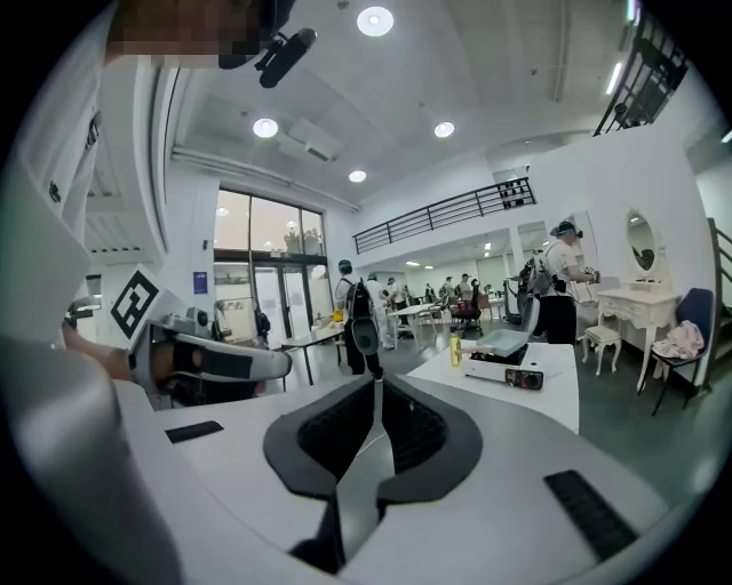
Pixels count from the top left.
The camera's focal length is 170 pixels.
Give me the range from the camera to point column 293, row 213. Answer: 4.96 m.
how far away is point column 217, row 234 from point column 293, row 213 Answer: 2.38 m.
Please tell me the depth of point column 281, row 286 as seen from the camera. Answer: 4.51 m.
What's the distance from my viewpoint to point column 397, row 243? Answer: 5.58 m.
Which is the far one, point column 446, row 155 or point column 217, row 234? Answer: Point column 446, row 155.
